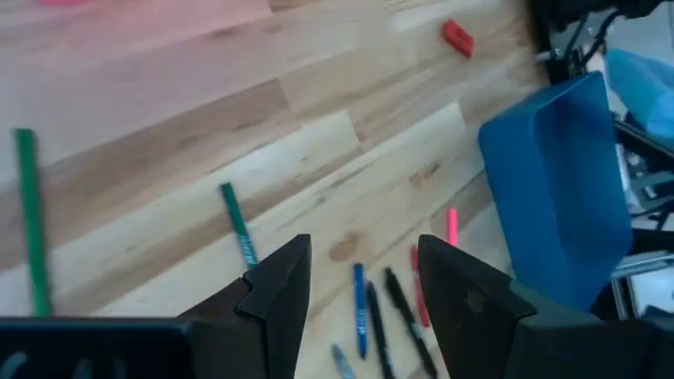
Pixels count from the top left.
Input: Would lining up on the short green stick @ column 237, row 223 mean heading right? Reply YES or NO.
Output: NO
Input: Estimate how far the green pencil @ column 30, row 220 sits to the left or right of the gripper tips.
Output: 18.2cm to the left
Input: How far does the TCP still need to travel forward to reach the level of the green pencil @ column 30, row 220?
Output: 7.4cm
Input: How far ahead, along the approach direction, is the short green stick @ column 237, row 223 from the gripper fingers?
Output: 12.8cm
